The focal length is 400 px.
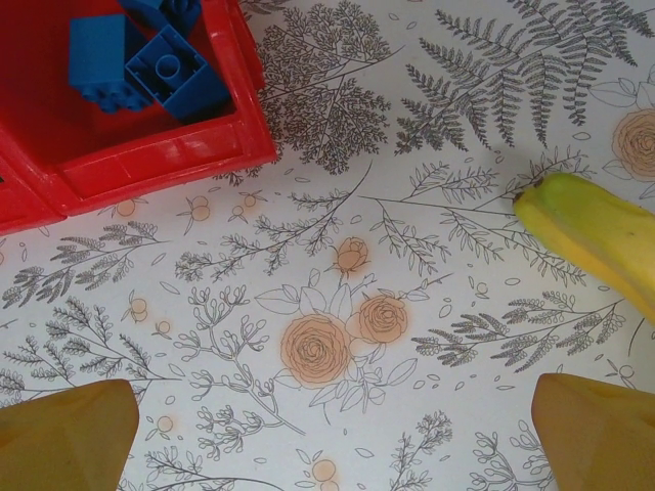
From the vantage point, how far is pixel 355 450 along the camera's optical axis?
0.216m

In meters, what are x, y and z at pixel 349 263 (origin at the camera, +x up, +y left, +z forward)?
(-0.010, -0.011, 0.226)

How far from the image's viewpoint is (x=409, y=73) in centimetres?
23.3

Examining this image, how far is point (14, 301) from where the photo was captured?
0.243 meters

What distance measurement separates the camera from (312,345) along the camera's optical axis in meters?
0.224

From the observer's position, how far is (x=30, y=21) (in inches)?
8.24

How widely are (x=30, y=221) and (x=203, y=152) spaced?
10.4 centimetres

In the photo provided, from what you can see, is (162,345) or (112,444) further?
(162,345)

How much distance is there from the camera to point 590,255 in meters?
0.188

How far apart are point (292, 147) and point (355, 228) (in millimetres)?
61

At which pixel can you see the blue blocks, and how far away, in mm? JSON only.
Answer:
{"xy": [154, 61], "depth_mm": 206}

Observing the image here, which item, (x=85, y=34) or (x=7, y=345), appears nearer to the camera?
(x=85, y=34)

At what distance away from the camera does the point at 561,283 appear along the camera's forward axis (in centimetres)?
21.4

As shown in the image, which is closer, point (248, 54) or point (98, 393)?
point (98, 393)

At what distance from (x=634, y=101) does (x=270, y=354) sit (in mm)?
247

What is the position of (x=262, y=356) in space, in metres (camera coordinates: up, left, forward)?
(-0.063, 0.038, 0.226)

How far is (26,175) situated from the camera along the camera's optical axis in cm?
19.2

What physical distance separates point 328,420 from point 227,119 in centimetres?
16.7
